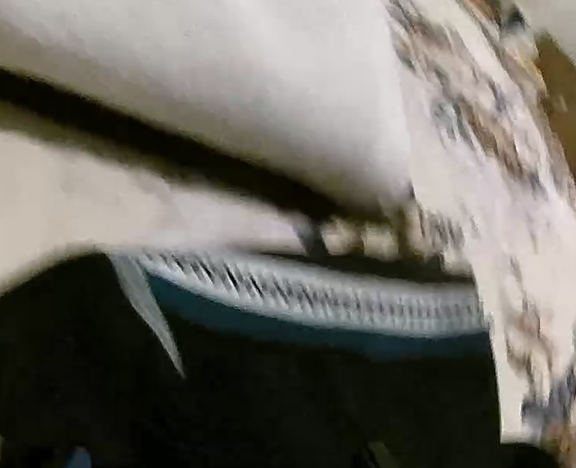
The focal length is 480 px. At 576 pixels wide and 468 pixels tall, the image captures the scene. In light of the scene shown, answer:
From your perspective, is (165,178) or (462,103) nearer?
(165,178)

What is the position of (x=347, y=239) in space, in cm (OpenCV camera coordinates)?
(4.1, 0.3, 32.3)

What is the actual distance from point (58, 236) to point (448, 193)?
0.35 metres

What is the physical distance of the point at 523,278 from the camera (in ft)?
1.47

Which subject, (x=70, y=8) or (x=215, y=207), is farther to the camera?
(x=215, y=207)

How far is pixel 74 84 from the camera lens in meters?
0.21

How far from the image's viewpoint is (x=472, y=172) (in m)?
0.50

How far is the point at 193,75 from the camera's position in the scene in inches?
8.92

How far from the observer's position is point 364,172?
0.29m

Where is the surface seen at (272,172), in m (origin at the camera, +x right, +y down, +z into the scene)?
(-0.010, -0.040, 0.312)

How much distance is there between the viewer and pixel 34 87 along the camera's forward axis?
0.23m

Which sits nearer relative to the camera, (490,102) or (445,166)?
(445,166)

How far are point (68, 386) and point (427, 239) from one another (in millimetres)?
299

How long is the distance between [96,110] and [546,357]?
43.5 cm

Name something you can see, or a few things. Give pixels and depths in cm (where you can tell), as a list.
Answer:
- white pillow (185, 29): 22.4 cm
- small dark garment (278, 417)

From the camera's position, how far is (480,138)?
582 millimetres

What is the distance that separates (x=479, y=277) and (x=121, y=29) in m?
0.34

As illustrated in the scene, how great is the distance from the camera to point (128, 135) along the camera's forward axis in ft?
0.86
